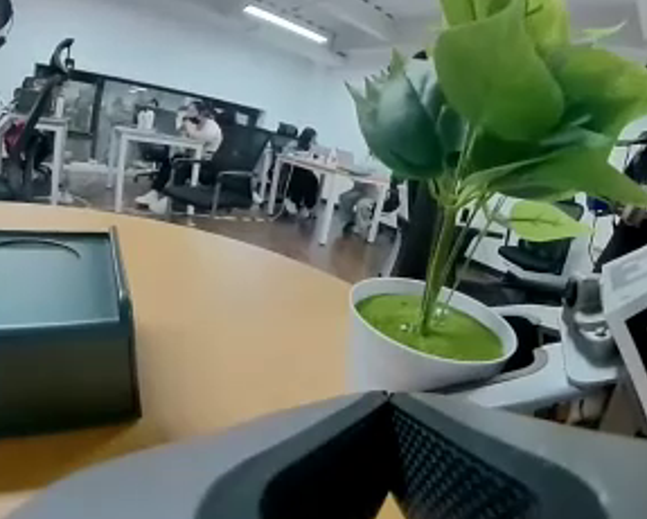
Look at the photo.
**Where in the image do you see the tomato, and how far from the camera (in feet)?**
This image doesn't seem to have a tomato in it.

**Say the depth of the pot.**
0.7 feet

